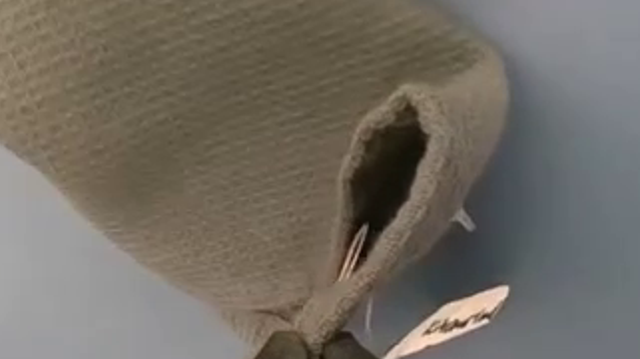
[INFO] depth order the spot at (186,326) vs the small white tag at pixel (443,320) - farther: the spot at (186,326)
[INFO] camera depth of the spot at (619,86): 15.6 centimetres
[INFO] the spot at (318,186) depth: 16.3 centimetres
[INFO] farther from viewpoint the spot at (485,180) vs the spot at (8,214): the spot at (8,214)
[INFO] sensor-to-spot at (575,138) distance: 16.2 centimetres
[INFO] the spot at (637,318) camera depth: 15.7 centimetres
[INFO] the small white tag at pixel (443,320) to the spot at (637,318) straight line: 4.7 centimetres
